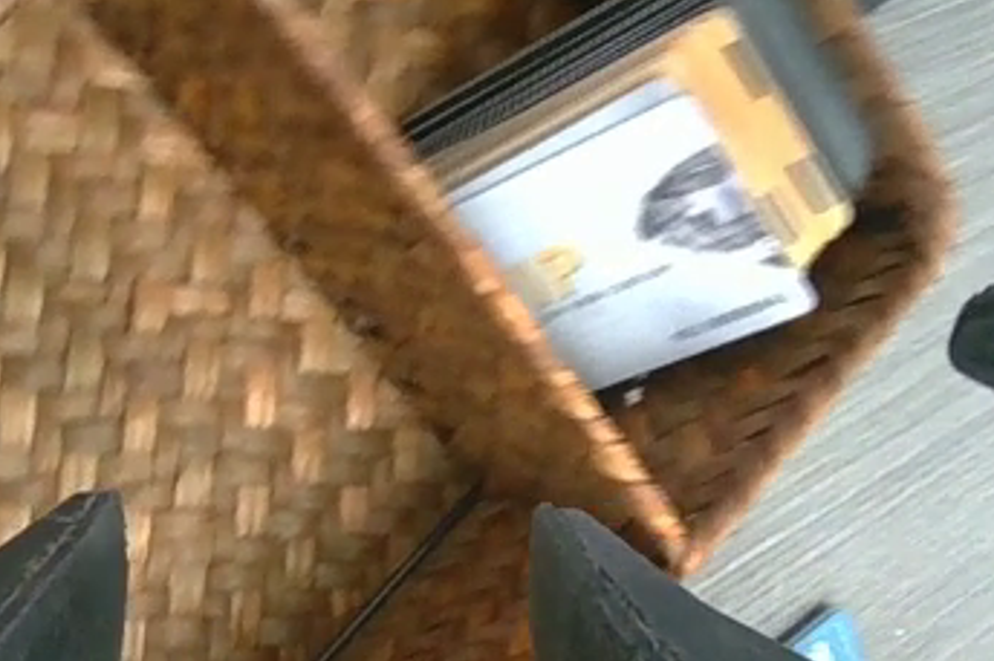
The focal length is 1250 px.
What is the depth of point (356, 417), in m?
0.284
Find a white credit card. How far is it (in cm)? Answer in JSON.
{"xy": [619, 229], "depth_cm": 24.4}
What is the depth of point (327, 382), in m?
0.281
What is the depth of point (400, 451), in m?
0.290
